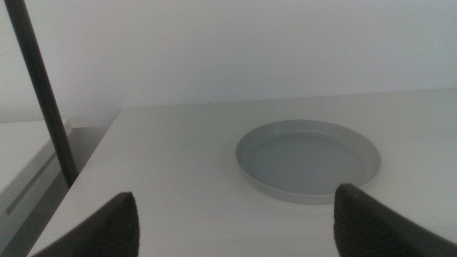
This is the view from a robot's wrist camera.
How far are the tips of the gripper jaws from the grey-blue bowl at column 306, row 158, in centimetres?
~34.5 centimetres

